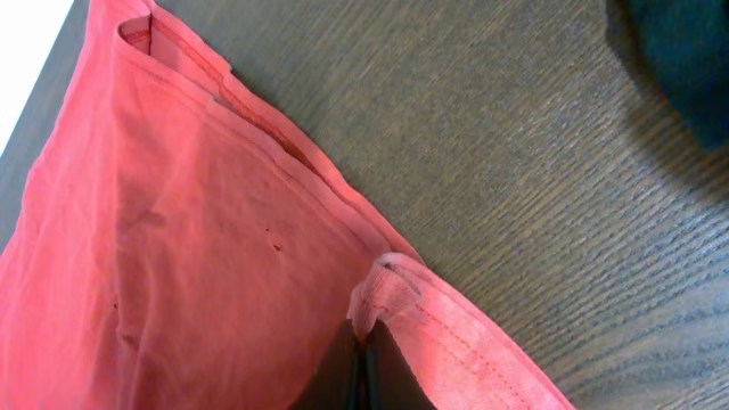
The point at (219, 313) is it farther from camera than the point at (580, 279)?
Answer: Yes
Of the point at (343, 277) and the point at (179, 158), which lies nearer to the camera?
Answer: The point at (343, 277)
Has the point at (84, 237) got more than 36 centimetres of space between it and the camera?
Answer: No
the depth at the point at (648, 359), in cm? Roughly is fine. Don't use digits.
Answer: Thirteen centimetres
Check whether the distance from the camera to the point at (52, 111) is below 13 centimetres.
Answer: No
